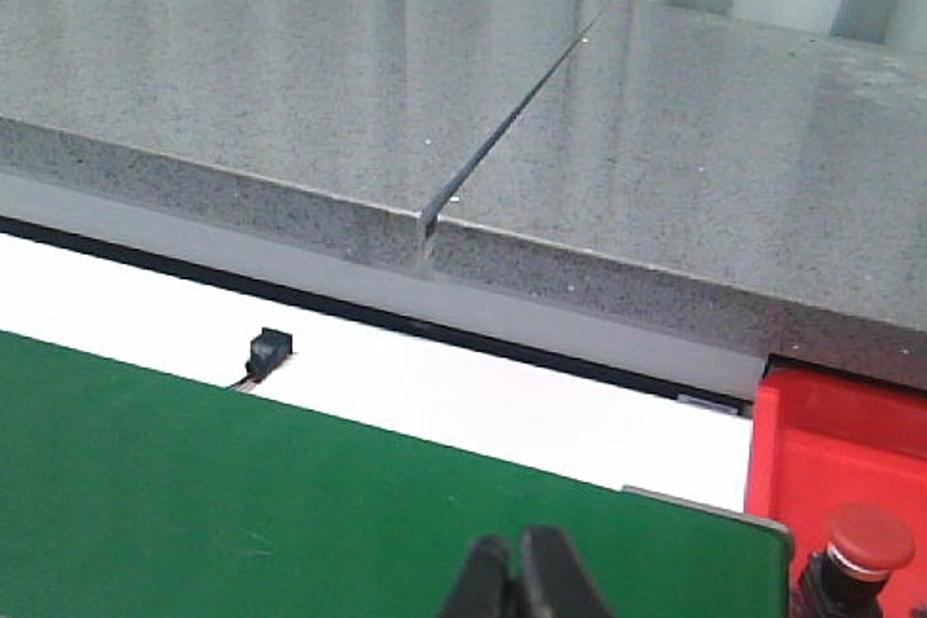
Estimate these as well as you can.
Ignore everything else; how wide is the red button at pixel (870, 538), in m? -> 0.035 metres
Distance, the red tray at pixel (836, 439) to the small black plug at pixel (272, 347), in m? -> 0.357 metres
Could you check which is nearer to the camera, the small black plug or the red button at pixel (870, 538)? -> The red button
